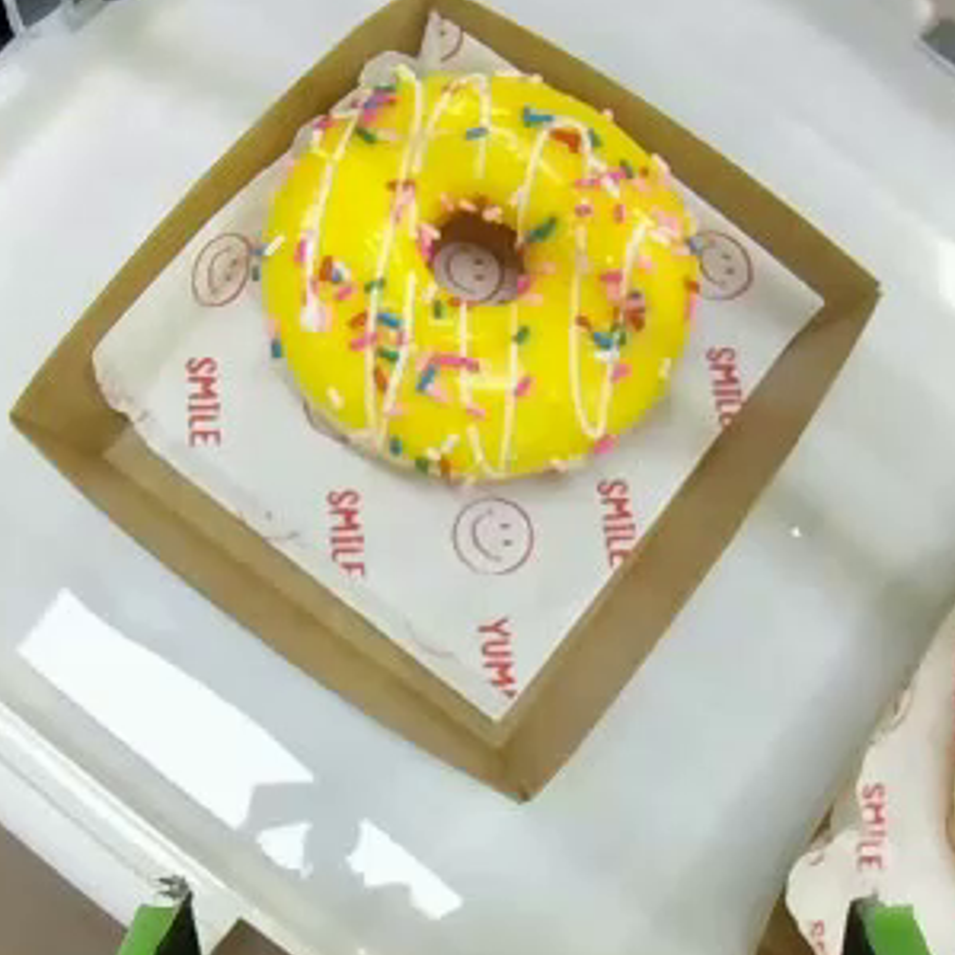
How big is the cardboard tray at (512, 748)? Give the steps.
True size ≈ 13.6 cm
Edge pixels: (202, 180), (711, 562)
Size in pixels = √((711 - 202)² + (562 - 180)²) = 636 px
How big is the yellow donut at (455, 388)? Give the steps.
True size ≈ 9.2 cm
Edge pixels: (262, 263), (696, 288)
Size in pixels = √((696 - 262)² + (288 - 263)²) = 435 px
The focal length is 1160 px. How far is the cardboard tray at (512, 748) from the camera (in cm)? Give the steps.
Depth = focal length · true size / size in pixels = 1160 · 13.6 / 636 = 24.8 cm
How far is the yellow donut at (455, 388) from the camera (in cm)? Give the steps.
Depth = focal length · true size / size in pixels = 1160 · 9.2 / 435 = 24.5 cm
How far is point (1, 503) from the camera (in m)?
0.241
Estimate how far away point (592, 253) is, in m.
0.233
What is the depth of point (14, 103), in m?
0.241
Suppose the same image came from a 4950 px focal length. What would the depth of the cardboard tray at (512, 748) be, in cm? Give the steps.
Depth = focal length · true size / size in pixels = 4950 · 13.6 / 636 = 105.8 cm
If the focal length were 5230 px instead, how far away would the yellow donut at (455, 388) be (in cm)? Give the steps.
Depth = focal length · true size / size in pixels = 5230 · 9.2 / 435 = 110.6 cm
